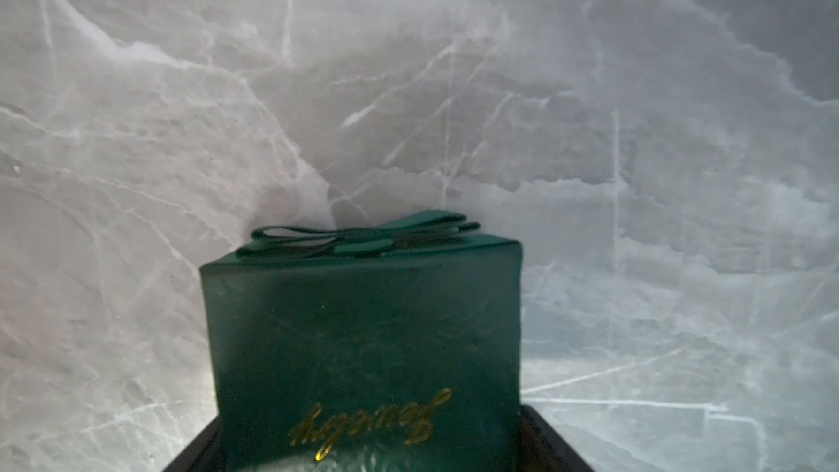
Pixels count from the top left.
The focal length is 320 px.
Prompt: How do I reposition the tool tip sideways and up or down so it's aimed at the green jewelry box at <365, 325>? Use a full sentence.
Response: Lining up the fingers on the green jewelry box at <365, 325> means moving them 0.4 centimetres to the left and 3.4 centimetres up.

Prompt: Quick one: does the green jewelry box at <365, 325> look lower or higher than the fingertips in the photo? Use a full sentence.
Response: In the photo, the green jewelry box at <365, 325> appears higher than the fingertips.

